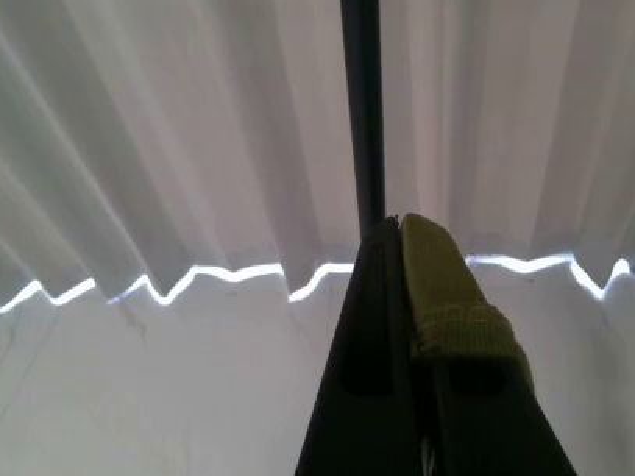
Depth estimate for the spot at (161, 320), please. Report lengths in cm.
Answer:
142.3
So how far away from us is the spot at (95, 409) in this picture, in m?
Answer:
1.263
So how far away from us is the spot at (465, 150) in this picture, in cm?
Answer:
111.0
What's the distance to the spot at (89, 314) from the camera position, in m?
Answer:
1.478
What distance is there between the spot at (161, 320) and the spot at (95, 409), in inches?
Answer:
10.7
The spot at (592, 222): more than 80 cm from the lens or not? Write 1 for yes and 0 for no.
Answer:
1
